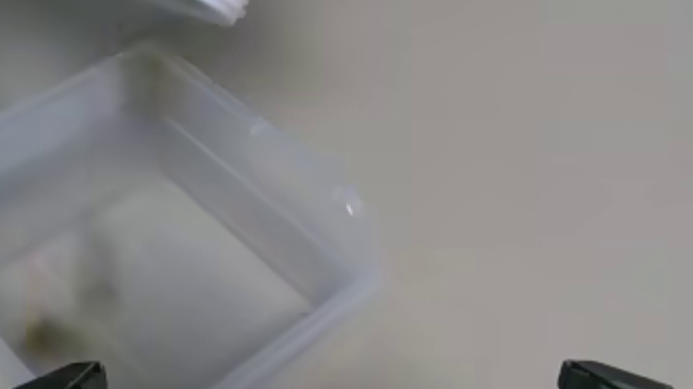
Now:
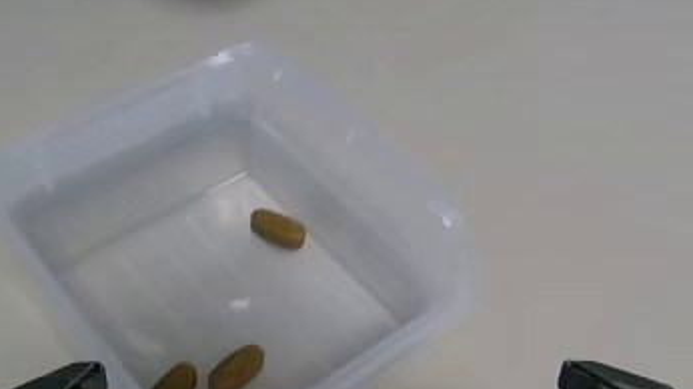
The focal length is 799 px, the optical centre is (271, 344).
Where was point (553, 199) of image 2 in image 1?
[459, 178]
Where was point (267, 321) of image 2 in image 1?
[183, 311]
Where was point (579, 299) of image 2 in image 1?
[488, 271]
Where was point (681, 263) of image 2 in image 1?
[583, 231]
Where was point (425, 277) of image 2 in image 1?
[338, 259]
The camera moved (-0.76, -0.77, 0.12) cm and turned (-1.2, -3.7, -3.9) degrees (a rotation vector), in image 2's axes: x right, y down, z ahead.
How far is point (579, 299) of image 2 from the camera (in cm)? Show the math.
In image 1: (488, 271)
Lens distortion: small
Without the rotation = (488, 271) rotated by (1.2, 3.7, 3.9) degrees = (550, 270)
Disparity in x = 550 - 579 = -29 px
Pixels from centre = 550 - 271 = 279 px
Depth = (focal length * move right - pixels from centre * move ahead) / disparity = (799 * (-0.76) - 279 * 0.12) / (-29) = (-607.24 - 33.48) / (-29) = -640.72 / (-29) = 22.1 cm
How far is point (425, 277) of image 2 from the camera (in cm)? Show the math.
In image 1: (338, 259)
Lens distortion: small
Without the rotation = (338, 259) rotated by (1.2, 3.7, 3.9) degrees = (397, 248)
Disparity in y = 248 - 277 = -29 px
Pixels from centre = 248 - 344 = -96 px
Depth = (focal length * move down - pixels from centre * move ahead) / disparity = (799 * (-0.77) - (-96) * 0.12) / (-29) = (-615.23 - (-11.52)) / (-29) = -603.71 / (-29) = 20.8 cm
